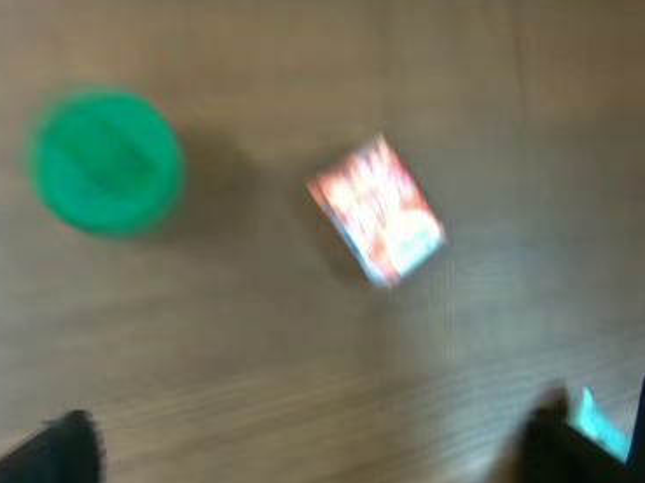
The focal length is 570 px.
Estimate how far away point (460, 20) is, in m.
0.406
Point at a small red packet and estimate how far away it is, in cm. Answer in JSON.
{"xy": [369, 196], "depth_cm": 34.7}
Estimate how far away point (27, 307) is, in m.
0.321
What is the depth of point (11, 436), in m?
0.315
